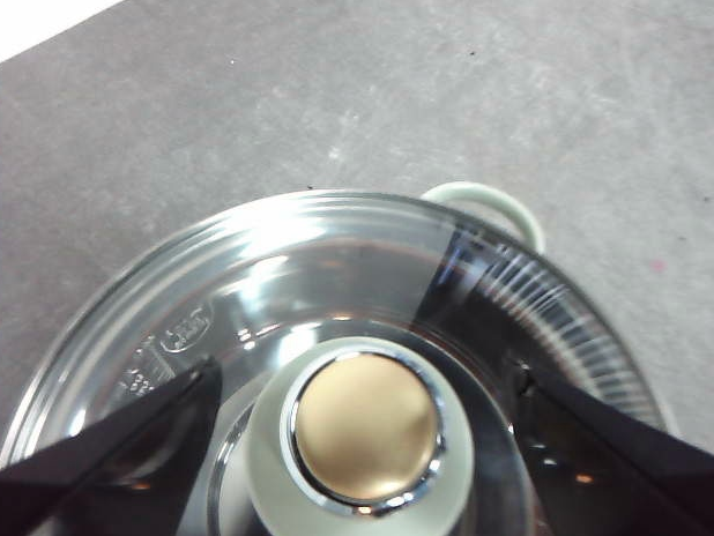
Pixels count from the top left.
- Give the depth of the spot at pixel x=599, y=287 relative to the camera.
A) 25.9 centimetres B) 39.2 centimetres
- B
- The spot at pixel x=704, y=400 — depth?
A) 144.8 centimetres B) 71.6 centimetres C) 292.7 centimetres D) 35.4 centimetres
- D
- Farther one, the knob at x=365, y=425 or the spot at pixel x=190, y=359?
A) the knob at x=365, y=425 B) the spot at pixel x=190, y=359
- B
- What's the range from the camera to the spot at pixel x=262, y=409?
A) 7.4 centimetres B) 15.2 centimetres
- B
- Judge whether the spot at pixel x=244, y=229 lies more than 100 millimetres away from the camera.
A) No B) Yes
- B
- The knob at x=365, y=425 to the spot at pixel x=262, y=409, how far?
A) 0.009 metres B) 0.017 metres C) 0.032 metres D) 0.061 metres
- C
